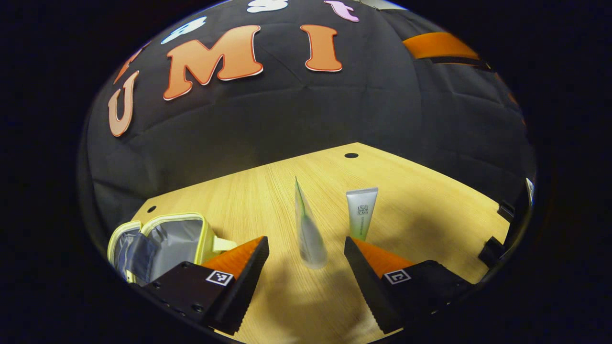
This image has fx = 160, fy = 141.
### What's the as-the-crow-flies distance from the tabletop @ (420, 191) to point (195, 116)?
about 739 millimeters

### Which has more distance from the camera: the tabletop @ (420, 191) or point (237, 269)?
the tabletop @ (420, 191)

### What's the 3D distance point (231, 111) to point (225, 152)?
about 174 millimeters

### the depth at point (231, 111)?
about 437 millimeters

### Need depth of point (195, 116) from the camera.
about 392 millimeters

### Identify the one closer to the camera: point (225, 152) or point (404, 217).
point (404, 217)

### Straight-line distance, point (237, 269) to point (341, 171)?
about 421 millimeters

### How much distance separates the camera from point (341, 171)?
about 458 millimeters

